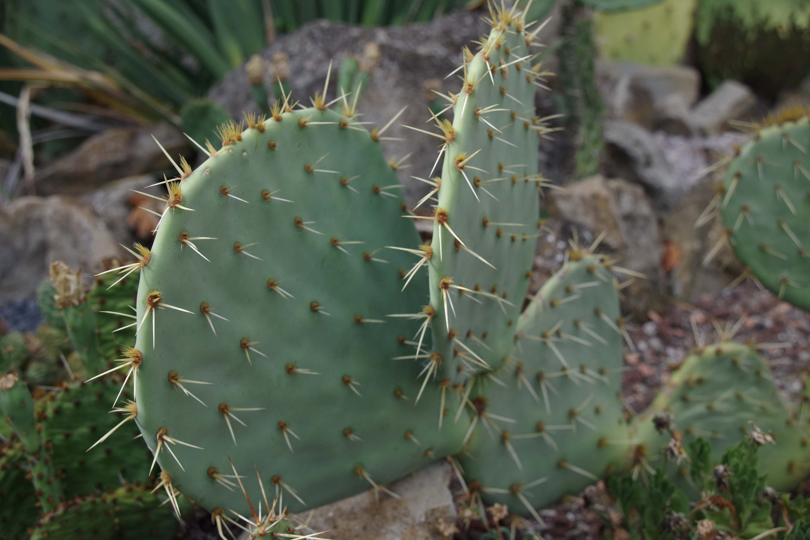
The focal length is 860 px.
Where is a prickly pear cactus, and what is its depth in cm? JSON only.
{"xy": [487, 205], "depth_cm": 45.2}
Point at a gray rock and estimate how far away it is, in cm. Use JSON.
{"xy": [385, 82], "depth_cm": 95.2}
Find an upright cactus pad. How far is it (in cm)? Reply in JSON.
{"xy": [284, 320], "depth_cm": 44.3}
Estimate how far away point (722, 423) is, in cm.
58.5
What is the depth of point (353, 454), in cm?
47.5
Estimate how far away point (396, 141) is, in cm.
93.3
